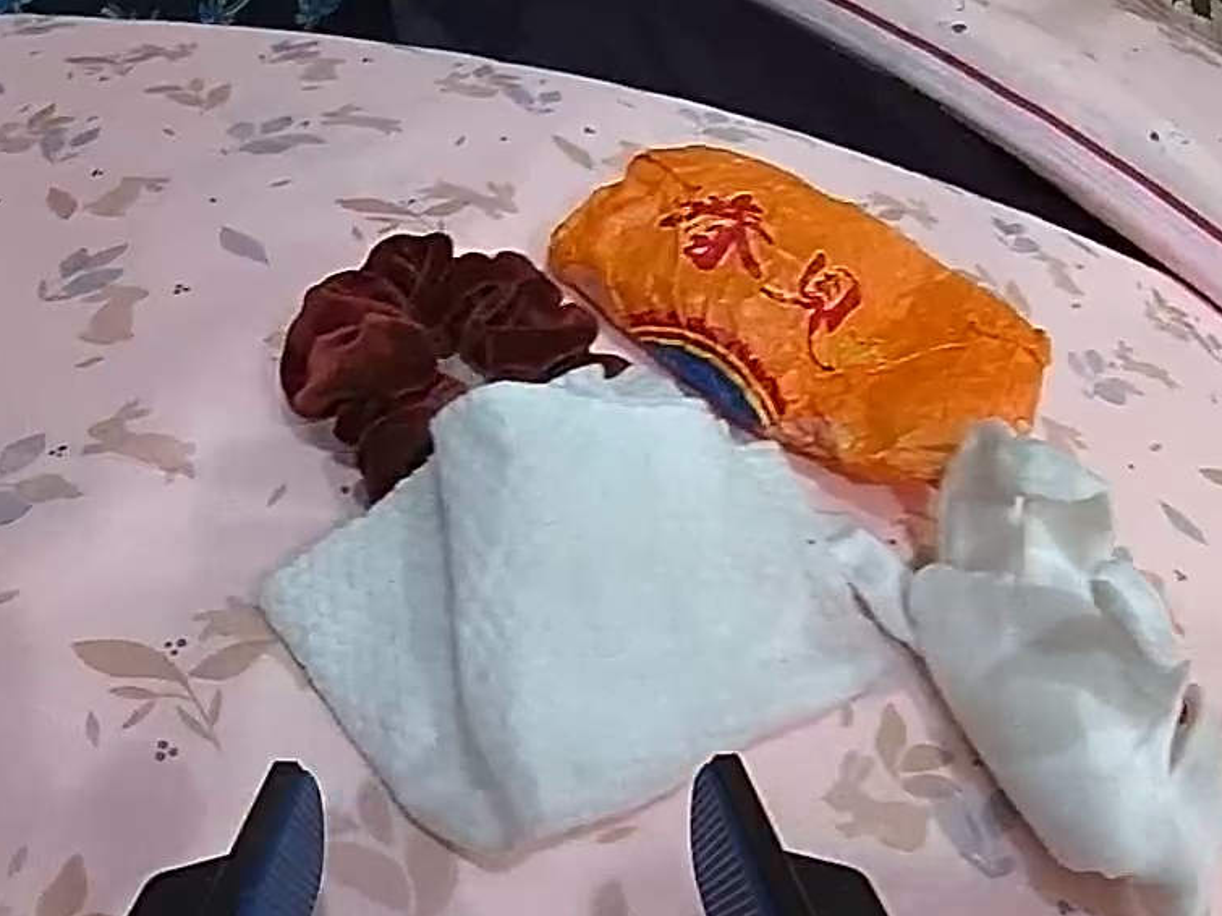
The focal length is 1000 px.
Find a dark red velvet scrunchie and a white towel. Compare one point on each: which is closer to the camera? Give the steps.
Dark red velvet scrunchie: at (368, 348), depth ≈ 20.2 cm
White towel: at (601, 589), depth ≈ 16.6 cm
Compare the depths: 16.6 < 20.2
Closer to the camera: white towel
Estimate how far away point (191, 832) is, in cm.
16.1
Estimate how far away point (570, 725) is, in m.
0.161
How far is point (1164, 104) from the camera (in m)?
0.404
